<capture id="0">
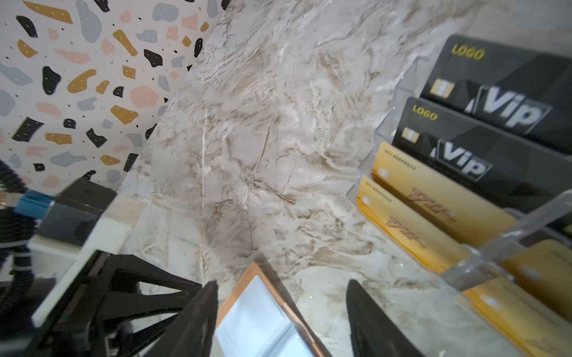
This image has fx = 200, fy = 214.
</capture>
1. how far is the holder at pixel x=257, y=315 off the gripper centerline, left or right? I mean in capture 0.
31 mm to the left.
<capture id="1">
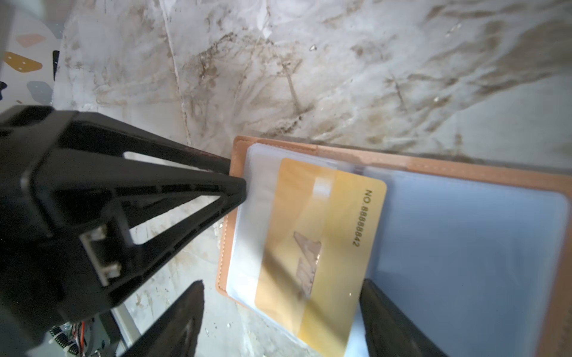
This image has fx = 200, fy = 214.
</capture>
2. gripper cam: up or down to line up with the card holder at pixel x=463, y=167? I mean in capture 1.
Up.
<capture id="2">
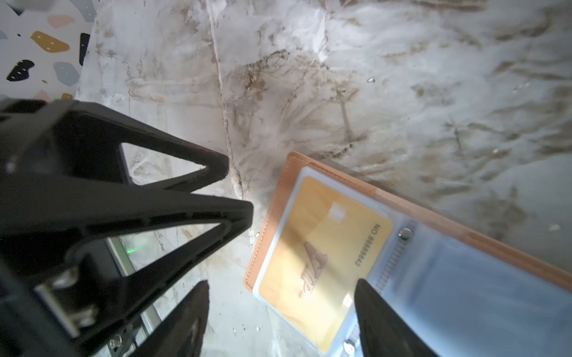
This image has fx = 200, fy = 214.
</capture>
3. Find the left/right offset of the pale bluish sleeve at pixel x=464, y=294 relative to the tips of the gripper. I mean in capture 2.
88 mm to the right.
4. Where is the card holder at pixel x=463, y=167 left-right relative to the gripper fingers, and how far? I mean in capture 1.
75 mm to the right.
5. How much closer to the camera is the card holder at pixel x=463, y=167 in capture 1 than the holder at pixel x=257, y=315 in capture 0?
154 mm.
